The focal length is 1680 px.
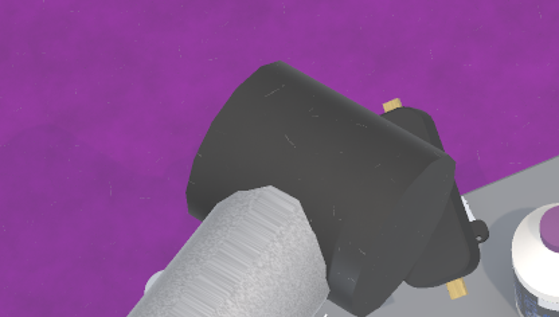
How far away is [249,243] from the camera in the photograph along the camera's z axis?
831 millimetres

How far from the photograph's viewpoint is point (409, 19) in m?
2.330

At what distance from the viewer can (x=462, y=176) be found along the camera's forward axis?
2228mm

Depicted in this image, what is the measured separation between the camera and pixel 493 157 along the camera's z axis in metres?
2.232

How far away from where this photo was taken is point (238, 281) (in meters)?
0.820

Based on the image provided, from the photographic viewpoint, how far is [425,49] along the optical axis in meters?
2.309

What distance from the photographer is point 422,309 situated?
50.61 inches
